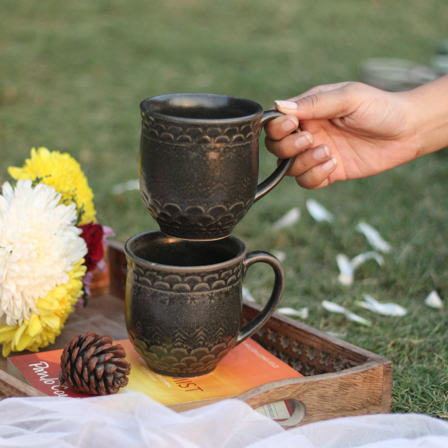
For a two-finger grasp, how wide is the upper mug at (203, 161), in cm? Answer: ~9.6 cm.
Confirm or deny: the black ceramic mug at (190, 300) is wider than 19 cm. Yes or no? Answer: No.
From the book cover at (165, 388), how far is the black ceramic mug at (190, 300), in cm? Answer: ~6.6 cm.
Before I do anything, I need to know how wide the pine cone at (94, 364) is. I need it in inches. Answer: ~1.8 in.
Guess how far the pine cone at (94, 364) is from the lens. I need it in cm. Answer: ~55.9 cm.
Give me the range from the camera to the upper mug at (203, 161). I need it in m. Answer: ~0.539 m.
